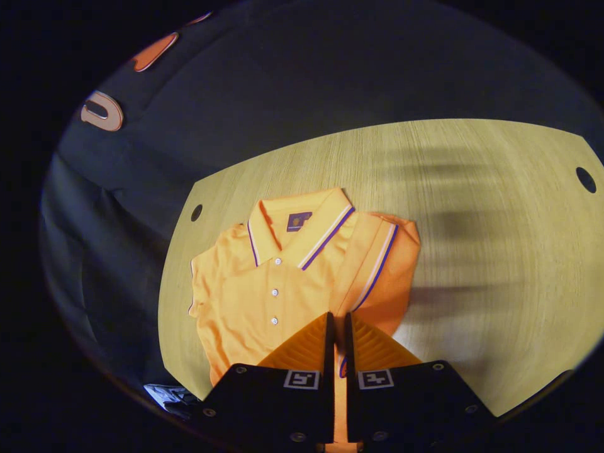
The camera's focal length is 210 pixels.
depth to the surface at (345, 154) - 0.300m.
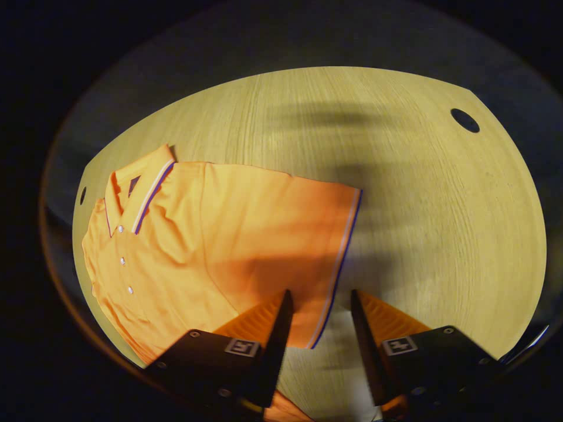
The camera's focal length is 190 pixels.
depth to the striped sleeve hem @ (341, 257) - 0.137m.
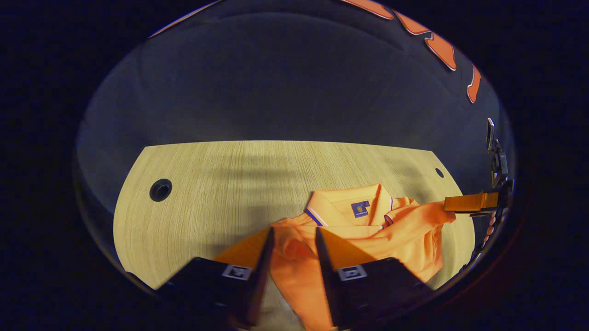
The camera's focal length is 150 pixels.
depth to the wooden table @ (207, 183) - 0.230m.
